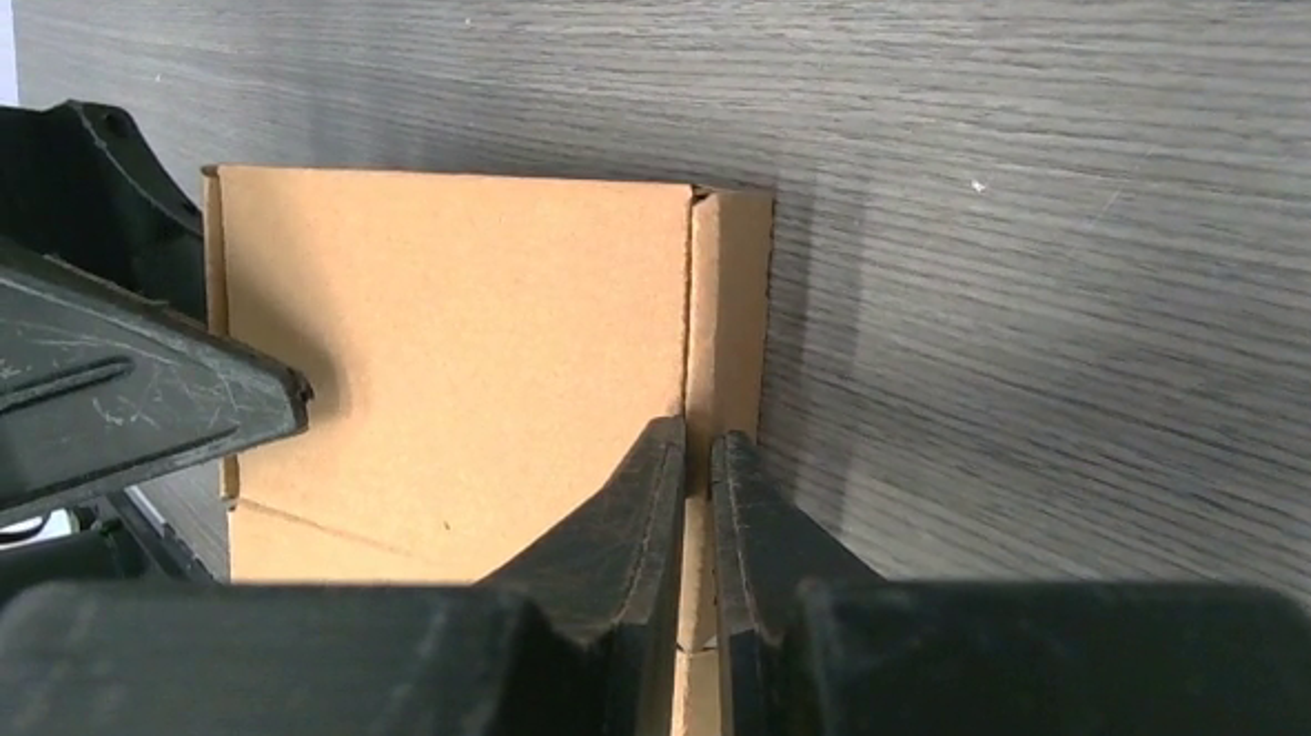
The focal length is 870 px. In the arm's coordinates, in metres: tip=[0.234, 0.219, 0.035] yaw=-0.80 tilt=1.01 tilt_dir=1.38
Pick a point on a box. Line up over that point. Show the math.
Box: at (491, 329)
Going straight down, the gripper lands at: (697, 443)
Offset right in the picture ≈ -0.041 m
Offset up in the picture ≈ 0.018 m
Picture right, in the arm's axes = (cos(yaw), sin(yaw)) = (cos(-0.80), sin(-0.80)) = (0.697, -0.717)
Picture up, in the arm's axes = (-sin(yaw), cos(yaw)) = (0.717, 0.697)
Move = offset right · picture right + offset up · picture up = -0.041 · (0.697, -0.717) + 0.018 · (0.717, 0.697) = (-0.016, 0.042) m
Goal = tip + move = (0.234, 0.219) + (-0.016, 0.042) = (0.218, 0.261) m
Distance to move = √((-0.016)² + 0.042²) = 0.045 m
Lined up to begin with (within 0.02 m)? 0.045 ≥ 0.02, so no
